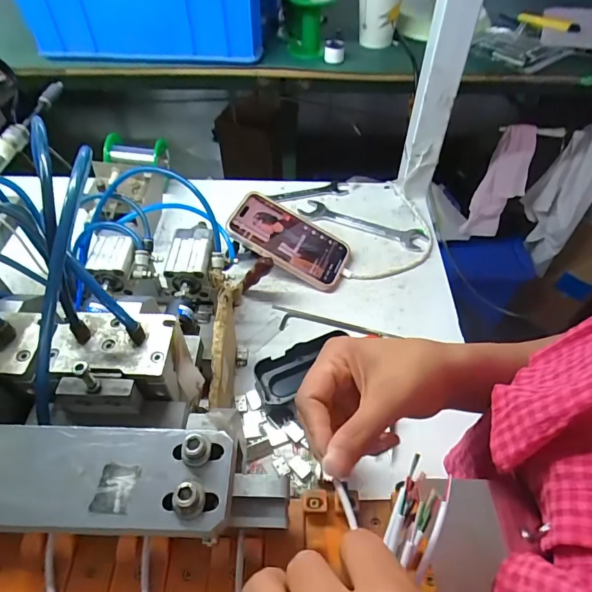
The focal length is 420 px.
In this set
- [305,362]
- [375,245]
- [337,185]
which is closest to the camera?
[305,362]

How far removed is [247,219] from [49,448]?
1.210 ft

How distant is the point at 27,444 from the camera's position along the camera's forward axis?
18.4 cm

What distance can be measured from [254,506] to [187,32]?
0.662 meters

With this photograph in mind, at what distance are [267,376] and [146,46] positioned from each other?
0.644 m

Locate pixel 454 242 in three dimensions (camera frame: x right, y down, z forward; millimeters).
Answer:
(388, -130, 1027)

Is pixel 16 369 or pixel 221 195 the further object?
pixel 221 195

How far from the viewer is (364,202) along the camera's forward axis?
622 millimetres

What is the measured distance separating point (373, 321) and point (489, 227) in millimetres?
668

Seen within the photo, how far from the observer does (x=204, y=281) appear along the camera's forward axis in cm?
40.5

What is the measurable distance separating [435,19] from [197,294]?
1.347ft

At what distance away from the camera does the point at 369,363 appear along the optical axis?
10.02 inches

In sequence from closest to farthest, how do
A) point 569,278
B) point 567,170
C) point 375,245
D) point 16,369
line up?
point 16,369, point 375,245, point 567,170, point 569,278

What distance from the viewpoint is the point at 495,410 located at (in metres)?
0.255

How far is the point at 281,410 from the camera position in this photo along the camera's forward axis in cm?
41.0

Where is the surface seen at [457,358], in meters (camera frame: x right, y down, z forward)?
(0.105, 0.041, 0.272)

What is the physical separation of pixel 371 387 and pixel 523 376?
0.359 feet

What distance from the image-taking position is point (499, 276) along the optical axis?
105.6 centimetres

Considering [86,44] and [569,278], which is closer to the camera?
[86,44]

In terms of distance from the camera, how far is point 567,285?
1069 mm

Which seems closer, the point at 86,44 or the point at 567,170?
the point at 86,44

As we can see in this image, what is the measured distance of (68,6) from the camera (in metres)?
0.557

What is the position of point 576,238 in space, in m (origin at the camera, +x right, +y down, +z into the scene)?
(0.686, -0.142, 1.027)
